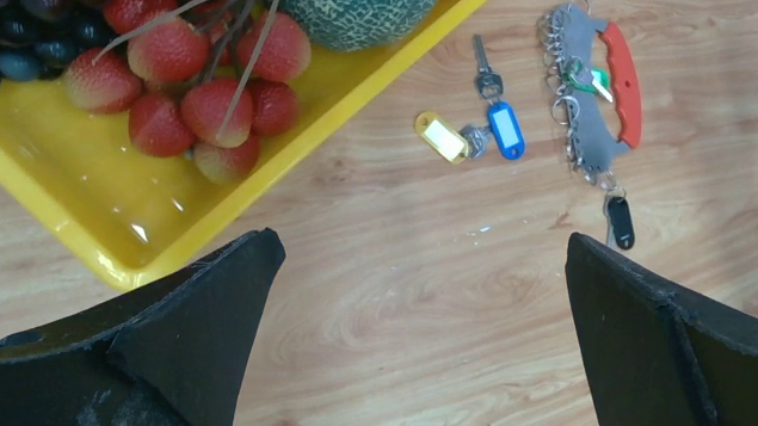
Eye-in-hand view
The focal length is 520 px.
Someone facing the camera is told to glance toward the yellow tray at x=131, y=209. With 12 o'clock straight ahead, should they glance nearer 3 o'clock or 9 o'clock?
3 o'clock
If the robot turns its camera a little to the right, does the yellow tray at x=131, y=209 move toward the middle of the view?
no
